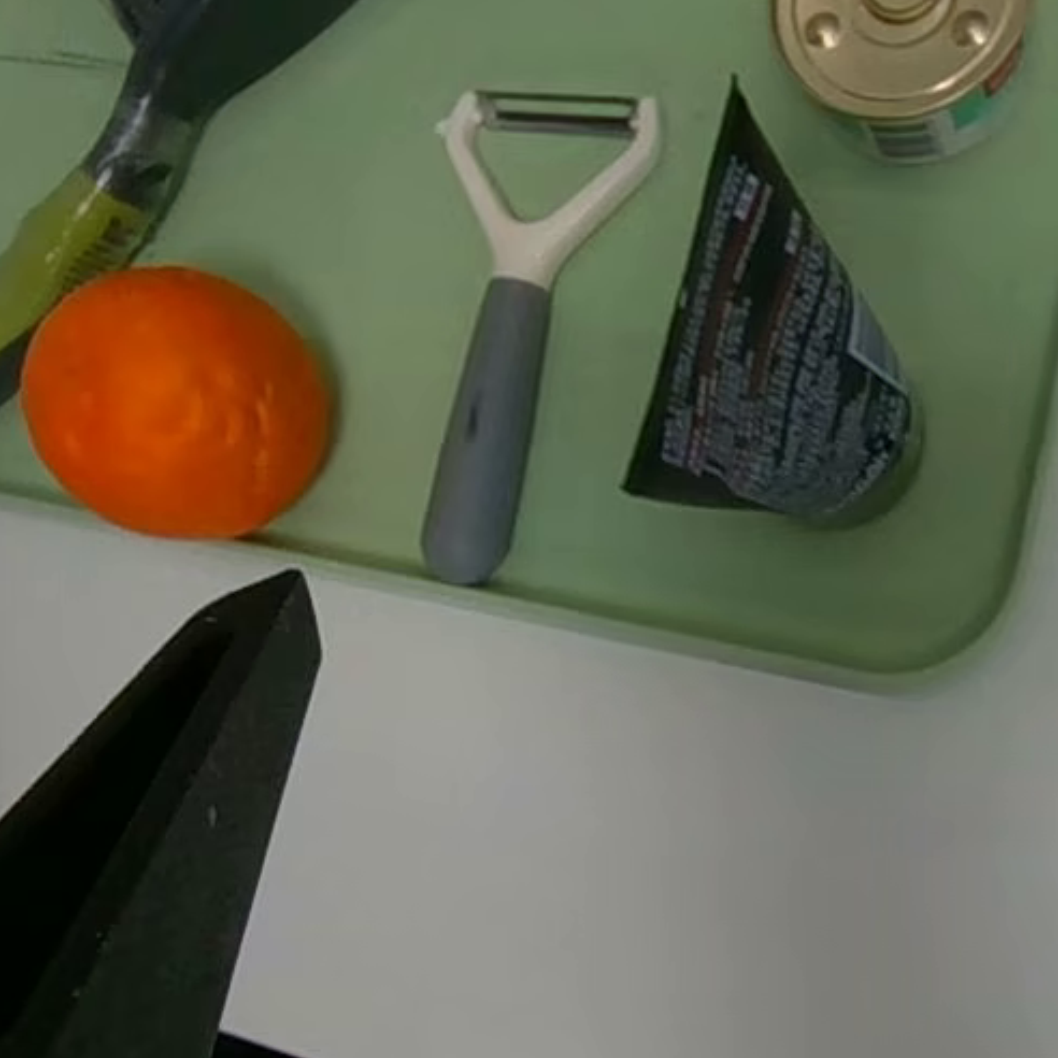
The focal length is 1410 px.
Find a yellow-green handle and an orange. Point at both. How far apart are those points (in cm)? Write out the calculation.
Yellow-green handle: pixel (80, 233), depth ≈ 41.5 cm
Orange: pixel (175, 405), depth ≈ 35.4 cm
Offset in the image plane ≈ 8.3 cm
Depth offset = 41.5 - 35.4 = 6.1 cm
Distance = √(offset in the image plane² + depth offset²) = √(8.3² + 6.1²) = 10.3 cm
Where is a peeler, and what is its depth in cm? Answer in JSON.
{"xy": [530, 244], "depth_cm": 39.5}
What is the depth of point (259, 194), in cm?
42.9
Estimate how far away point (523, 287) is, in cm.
39.2
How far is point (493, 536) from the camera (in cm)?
38.9
